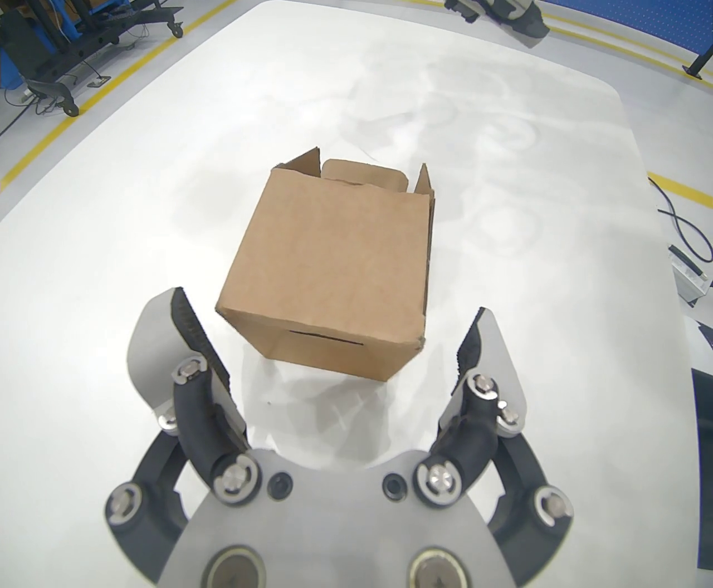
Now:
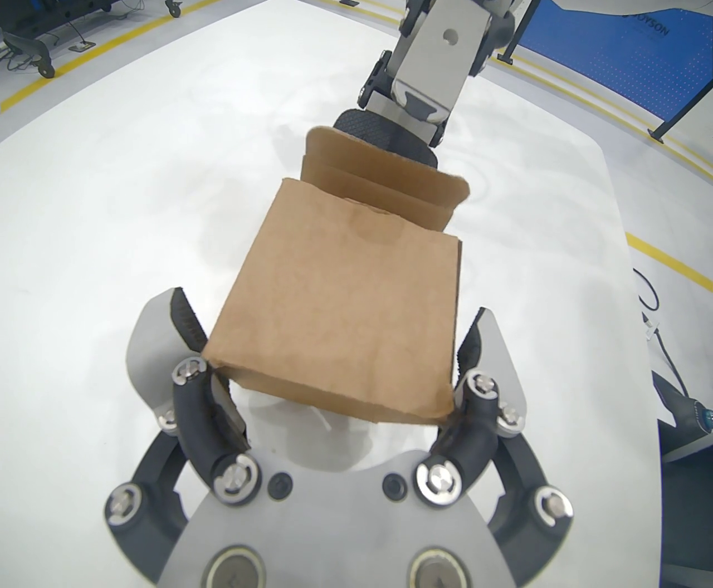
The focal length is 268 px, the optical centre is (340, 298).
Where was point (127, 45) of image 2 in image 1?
[139, 73]
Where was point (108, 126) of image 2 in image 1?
[127, 155]
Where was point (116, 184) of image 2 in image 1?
[139, 205]
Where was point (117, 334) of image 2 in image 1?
hidden
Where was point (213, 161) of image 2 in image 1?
[219, 171]
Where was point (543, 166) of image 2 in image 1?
[555, 121]
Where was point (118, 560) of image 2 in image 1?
hidden
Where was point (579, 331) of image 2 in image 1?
[601, 288]
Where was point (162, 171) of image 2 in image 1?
[176, 188]
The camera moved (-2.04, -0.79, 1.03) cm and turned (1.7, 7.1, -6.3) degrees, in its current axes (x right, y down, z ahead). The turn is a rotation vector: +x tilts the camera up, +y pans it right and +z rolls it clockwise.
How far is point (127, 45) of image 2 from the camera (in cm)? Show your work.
In image 1: (139, 73)
Lens distortion: too large to triangulate
Depth ~ 138.1 cm
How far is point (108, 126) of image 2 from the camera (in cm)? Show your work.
In image 1: (127, 155)
Lens distortion: too large to triangulate
Depth ~ 21.5 cm
